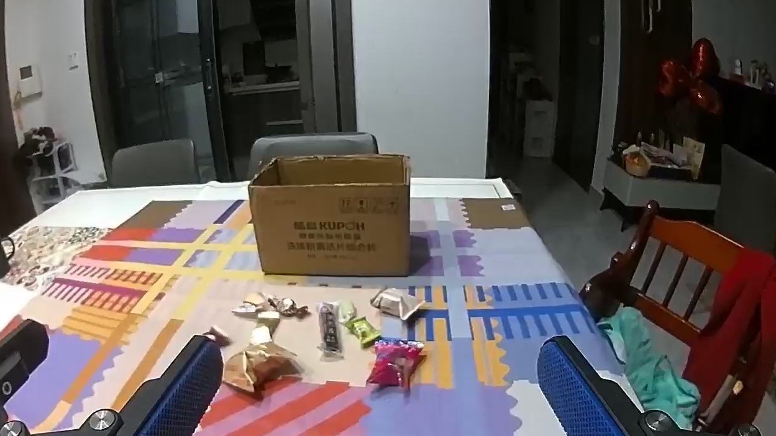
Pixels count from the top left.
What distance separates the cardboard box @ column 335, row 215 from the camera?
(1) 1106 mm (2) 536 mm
2
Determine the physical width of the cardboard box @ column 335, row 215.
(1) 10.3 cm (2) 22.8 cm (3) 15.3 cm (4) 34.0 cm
2
